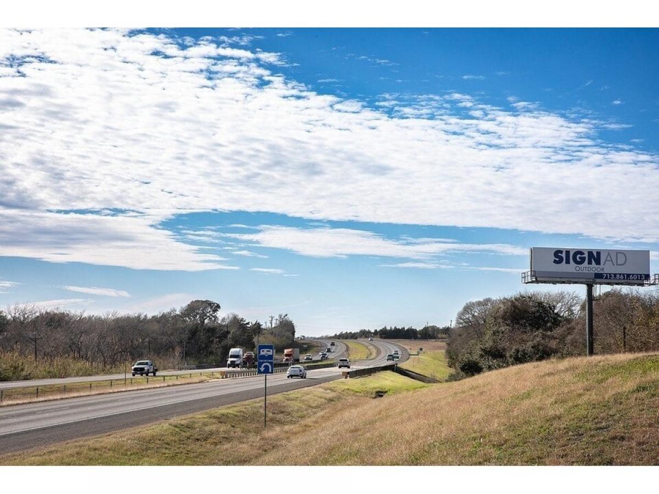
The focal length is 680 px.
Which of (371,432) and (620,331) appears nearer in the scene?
(371,432)

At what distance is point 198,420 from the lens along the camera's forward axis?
30875mm

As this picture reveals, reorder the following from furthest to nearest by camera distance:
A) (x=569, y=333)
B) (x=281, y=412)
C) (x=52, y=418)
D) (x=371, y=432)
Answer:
(x=569, y=333)
(x=281, y=412)
(x=52, y=418)
(x=371, y=432)

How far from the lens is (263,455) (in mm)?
26484

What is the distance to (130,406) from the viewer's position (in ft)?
127

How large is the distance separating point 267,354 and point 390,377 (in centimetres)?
4846

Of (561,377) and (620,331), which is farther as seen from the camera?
(620,331)

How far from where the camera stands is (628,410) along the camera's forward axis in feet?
61.7

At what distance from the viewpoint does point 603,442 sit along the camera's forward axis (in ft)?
55.5

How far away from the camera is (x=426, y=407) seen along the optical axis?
2978 cm

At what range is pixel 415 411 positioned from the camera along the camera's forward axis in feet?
94.2

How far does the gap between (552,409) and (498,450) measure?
364cm

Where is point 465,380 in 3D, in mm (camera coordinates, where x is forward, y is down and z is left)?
(44062, 8677, -8856)

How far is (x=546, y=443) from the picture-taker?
1745 cm

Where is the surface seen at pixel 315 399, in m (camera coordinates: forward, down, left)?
(48.22, 10.91, 1.00)

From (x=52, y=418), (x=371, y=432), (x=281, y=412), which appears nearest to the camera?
(x=371, y=432)

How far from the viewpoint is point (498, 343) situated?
226ft

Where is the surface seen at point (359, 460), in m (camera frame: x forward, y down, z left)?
(19.11, 6.03, -0.85)

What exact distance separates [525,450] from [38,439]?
17669 mm

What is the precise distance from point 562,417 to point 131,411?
23.6 m

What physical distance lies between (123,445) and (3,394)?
2559 cm

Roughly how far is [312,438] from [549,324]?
2031 inches
